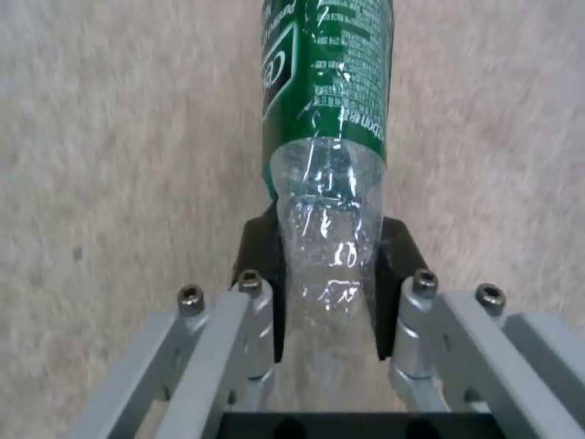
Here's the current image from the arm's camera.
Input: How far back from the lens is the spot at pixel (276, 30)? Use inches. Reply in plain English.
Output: The camera is 4.5 inches from the spot at pixel (276, 30).
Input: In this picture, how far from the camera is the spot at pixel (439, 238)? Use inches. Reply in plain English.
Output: About 6.7 inches from the camera.
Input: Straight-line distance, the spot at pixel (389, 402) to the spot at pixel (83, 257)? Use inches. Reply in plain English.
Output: Roughly 6.0 inches in a straight line.
